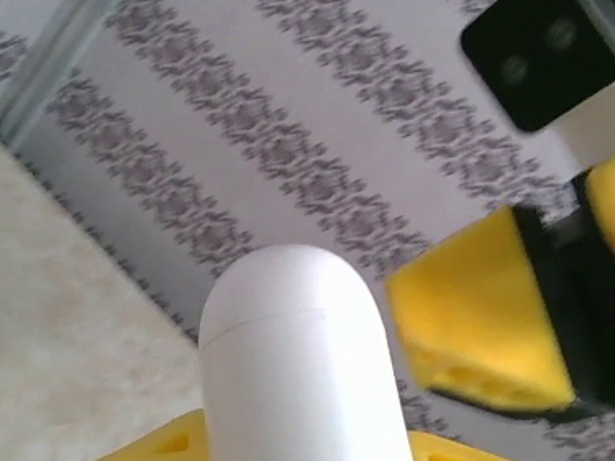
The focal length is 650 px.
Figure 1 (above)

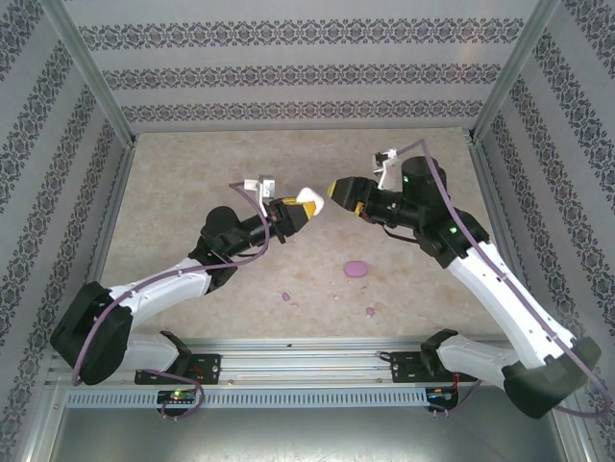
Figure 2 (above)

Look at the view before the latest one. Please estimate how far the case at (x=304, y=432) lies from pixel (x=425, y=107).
about 639 millimeters

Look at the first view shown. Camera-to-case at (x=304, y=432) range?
about 61 millimeters

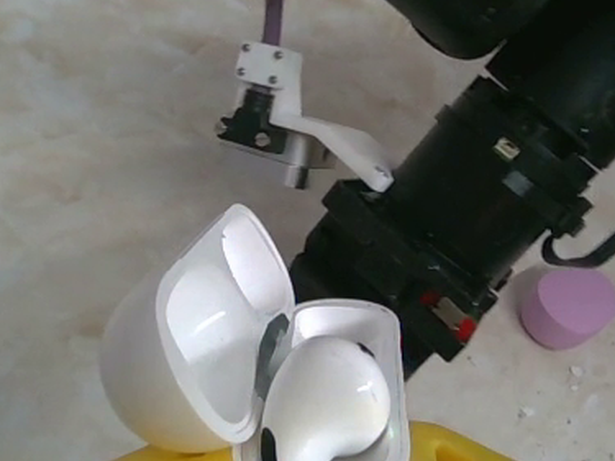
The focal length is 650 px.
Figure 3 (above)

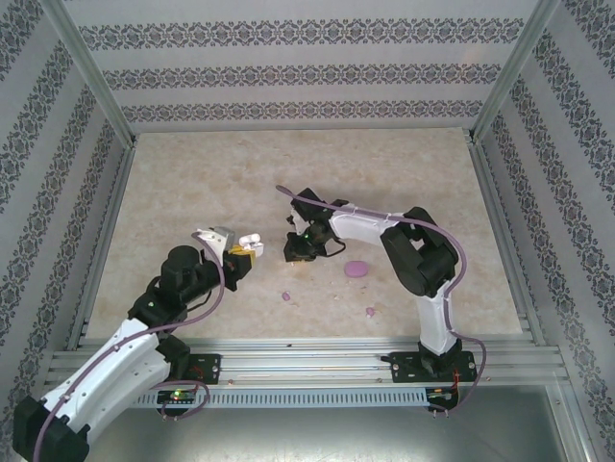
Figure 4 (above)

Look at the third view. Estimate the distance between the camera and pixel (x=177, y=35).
about 433 millimeters

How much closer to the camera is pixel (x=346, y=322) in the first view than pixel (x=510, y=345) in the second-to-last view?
280 millimeters

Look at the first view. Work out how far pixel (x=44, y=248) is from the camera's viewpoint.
about 641 millimeters

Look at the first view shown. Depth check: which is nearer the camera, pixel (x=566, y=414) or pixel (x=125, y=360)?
pixel (x=566, y=414)

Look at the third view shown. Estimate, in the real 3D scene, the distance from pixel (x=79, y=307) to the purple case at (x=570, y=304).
about 251 millimeters

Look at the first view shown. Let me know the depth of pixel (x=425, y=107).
about 670 millimeters

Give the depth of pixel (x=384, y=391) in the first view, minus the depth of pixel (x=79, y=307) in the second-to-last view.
-221 millimeters

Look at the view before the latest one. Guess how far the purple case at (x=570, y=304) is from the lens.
about 348 millimeters

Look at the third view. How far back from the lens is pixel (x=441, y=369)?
about 324 millimeters

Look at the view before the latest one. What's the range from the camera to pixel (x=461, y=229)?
about 215 millimeters

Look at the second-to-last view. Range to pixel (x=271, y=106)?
about 247 millimeters

